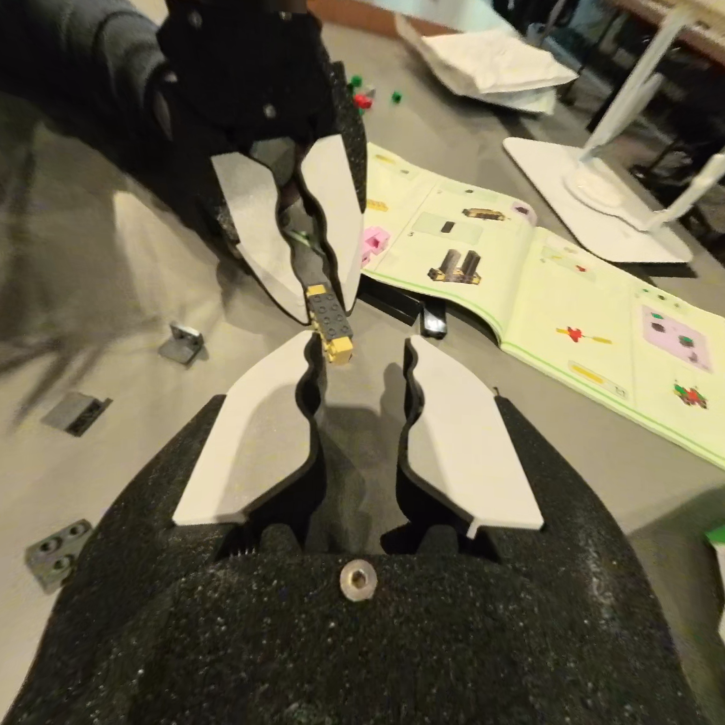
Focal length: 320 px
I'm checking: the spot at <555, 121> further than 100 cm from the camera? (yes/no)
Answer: no
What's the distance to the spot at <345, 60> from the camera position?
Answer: The depth is 42.5 cm.
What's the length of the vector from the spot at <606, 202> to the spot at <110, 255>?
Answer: approx 48.4 cm
